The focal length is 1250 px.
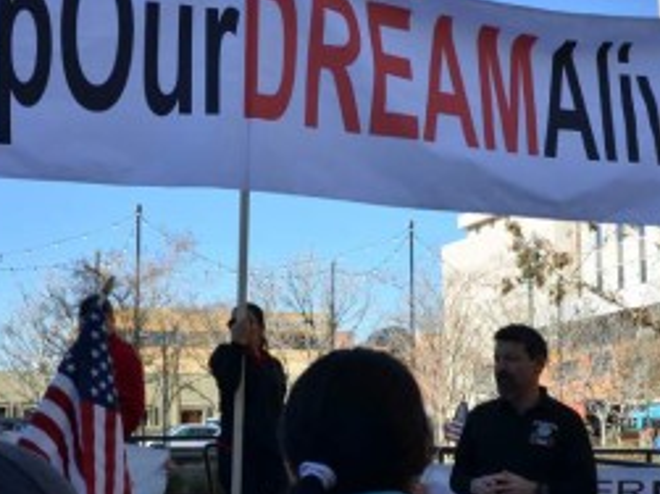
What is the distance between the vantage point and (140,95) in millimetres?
5776

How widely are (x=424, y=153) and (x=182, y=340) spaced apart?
38.4 metres

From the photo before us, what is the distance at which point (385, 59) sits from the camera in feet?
20.9

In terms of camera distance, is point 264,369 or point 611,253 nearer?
point 264,369

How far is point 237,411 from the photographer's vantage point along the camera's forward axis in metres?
5.55

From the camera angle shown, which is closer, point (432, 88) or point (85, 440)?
point (85, 440)

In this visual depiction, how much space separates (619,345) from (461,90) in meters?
40.3

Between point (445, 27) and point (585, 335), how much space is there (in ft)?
124

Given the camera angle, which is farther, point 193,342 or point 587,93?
point 193,342

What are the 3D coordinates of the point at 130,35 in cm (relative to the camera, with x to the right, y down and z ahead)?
(-91, -96, 584)

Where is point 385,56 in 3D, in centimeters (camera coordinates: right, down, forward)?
(28, -96, 638)

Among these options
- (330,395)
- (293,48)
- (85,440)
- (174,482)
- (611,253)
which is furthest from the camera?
(611,253)

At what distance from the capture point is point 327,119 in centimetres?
614

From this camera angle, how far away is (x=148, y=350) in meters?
45.1

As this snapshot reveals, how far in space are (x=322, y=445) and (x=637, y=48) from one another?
18.5 feet

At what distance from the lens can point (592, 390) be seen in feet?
158

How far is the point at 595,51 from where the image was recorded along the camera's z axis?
7007mm

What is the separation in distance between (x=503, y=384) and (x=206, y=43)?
83.8 inches

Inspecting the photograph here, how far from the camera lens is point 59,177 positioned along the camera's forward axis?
5551 millimetres

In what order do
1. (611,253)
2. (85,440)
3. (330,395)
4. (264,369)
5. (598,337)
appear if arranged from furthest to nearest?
(611,253) → (598,337) → (264,369) → (85,440) → (330,395)

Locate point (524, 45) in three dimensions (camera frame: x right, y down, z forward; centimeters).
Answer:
(106, -109, 686)

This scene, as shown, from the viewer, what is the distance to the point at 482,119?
6571 millimetres

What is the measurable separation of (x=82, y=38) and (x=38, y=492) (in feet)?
15.8
